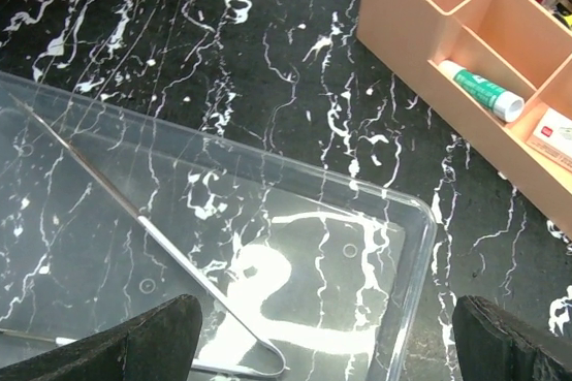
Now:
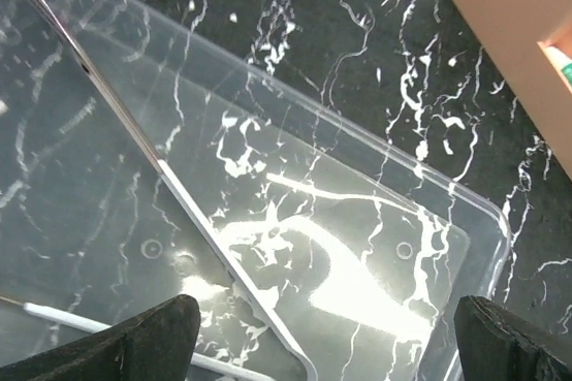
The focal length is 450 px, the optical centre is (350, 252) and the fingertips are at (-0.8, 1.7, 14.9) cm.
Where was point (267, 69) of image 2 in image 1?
[217, 132]
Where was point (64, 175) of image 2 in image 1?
[76, 243]
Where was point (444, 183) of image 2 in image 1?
[376, 190]
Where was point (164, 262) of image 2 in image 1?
[158, 294]
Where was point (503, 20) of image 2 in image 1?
[400, 49]
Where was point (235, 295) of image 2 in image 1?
[217, 310]
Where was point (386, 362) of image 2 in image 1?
[349, 344]
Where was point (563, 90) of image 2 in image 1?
[458, 93]
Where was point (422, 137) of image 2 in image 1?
[353, 157]
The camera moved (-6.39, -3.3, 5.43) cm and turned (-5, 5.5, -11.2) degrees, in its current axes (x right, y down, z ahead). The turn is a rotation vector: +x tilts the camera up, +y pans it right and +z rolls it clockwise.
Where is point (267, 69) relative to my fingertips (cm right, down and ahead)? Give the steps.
Match in image 1: (217, 132)
Lens distortion: small
Corrected for the turn = (217, 132) rotated by (5, -5.5, 11.2) degrees = (196, 55)
Shift in x = 196 − 267 = -71 px
Pixels from centre = 196 − 350 = -154 px
Depth = (focal length × move right − pixels from centre × move ahead) / shift = (450 × (-6.39) − (-154) × 5.43) / (-71) = (-2875.5 − (-836.22)) / (-71) = -2039.28 / (-71) = 28.7 cm
Right of the camera = (x − centre x) × depth / focal length = (267 − 350) × 28.7 / 450 = -5.3 cm
Down from the camera = (y − centre y) × depth / focal length = (69 − 252) × 28.7 / 450 = -11.7 cm
From the fingertips = (right, down, depth) − fingertips = (-5.3, -11.7, 28.7) − (-0.8, 1.7, 14.9) = (-4.5, -13.4, 13.8) cm
Would the fingertips close on that exact spot? no
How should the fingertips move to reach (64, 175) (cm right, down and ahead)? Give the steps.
Match in image 1: (76, 243)
Lens distortion: small
Corrected for the turn = (76, 243) rotated by (5, -5.5, 11.2) degrees = (21, 140)
Shift in x = 21 − 64 = -43 px
Pixels from centre = 21 − 350 = -329 px
Depth = (focal length × move right − pixels from centre × move ahead) / shift = (450 × (-6.39) − (-329) × 5.43) / (-43) = (-2875.5 − (-1786.47)) / (-43) = -1089.03 / (-43) = 25.3 cm
Right of the camera ≈ -16.3 cm
Down from the camera ≈ -4.4 cm
From the fingertips = (right, down, depth) − fingertips = (-16.3, -4.4, 25.3) − (-0.8, 1.7, 14.9) = (-15.5, -6.1, 10.4) cm
Would the fingertips close on that exact spot? no
